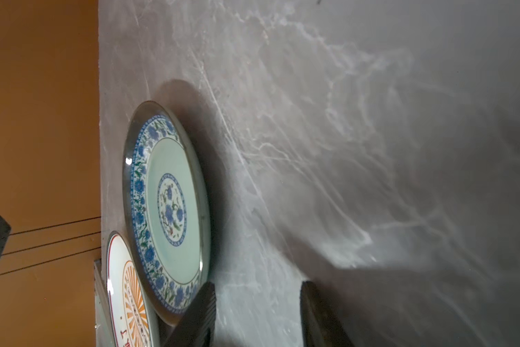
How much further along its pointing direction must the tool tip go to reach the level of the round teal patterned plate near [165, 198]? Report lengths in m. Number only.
0.101
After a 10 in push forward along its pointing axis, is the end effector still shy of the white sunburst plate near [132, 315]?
no
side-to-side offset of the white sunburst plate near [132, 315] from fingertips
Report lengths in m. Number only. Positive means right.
-0.151
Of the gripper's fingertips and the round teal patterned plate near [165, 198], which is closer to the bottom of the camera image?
the gripper's fingertips
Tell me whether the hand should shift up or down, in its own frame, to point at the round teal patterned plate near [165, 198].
down
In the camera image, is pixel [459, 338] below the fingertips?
yes
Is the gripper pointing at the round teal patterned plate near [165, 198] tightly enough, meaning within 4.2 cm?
no
